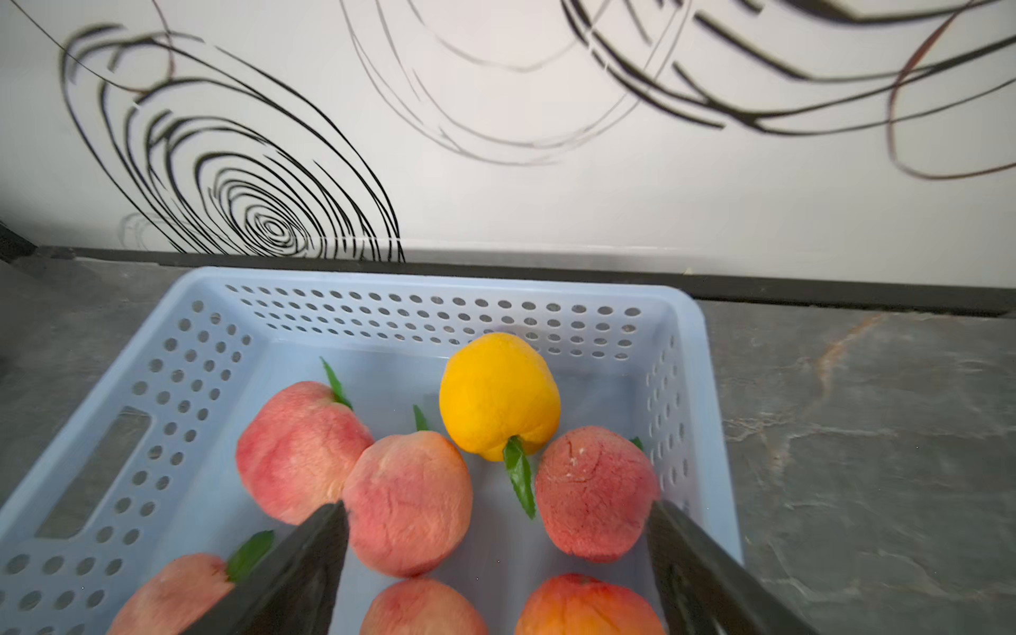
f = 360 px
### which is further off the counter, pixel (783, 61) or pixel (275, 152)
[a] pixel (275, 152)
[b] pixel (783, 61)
[b] pixel (783, 61)

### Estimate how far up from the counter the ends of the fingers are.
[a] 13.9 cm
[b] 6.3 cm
[a] 13.9 cm

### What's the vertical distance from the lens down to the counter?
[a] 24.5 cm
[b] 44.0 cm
[a] 24.5 cm

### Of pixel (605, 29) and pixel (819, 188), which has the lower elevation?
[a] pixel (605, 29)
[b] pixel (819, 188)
[b] pixel (819, 188)

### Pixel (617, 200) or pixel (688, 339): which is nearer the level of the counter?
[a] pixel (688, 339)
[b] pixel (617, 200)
[b] pixel (617, 200)

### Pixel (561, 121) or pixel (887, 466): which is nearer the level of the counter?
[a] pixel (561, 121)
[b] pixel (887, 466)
[b] pixel (887, 466)

